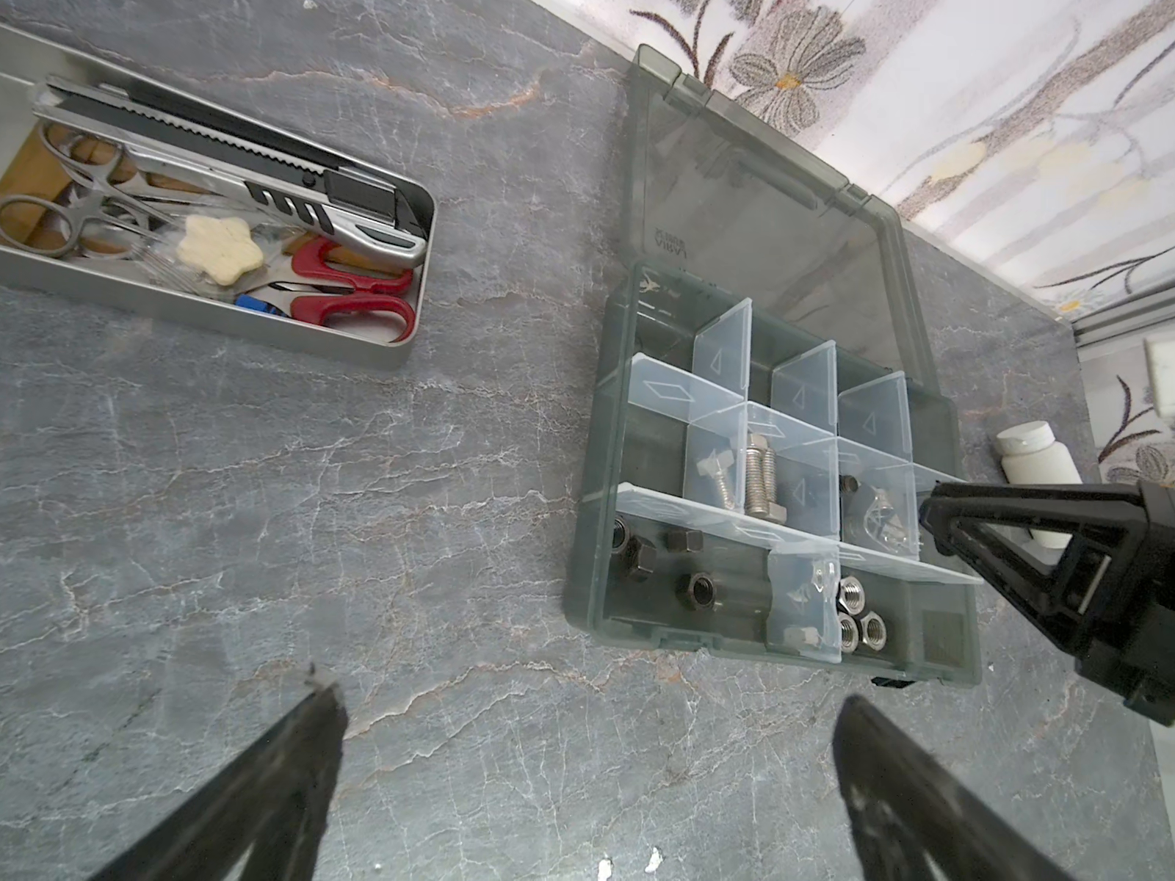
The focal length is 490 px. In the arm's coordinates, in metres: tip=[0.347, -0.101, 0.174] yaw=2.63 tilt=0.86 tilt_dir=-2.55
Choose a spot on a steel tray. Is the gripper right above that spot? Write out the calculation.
Steel tray: at (393, 354)
Going straight down, the gripper lands at: (429, 637)
Error right in the image ≈ -0.030 m
Error up in the image ≈ 0.119 m
Image right, in the arm's axes = (cos(yaw), sin(yaw)) = (cos(2.63), sin(2.63)) = (-0.872, 0.490)
Image up, in the arm's axes = (-sin(yaw), cos(yaw)) = (-0.490, -0.872)
Move = error right * image right + error up * image up = -0.030 * (-0.872, 0.490) + 0.119 * (-0.490, -0.872) = (-0.032, -0.118) m
New position = tip + move = (0.347, -0.101) + (-0.032, -0.118) = (0.315, -0.219) m
Distance to move = sqrt((-0.032)^2 + (-0.118)^2) = 0.122 m
Lined up (within 0.02 m)? 0.122 >= 0.02, so no
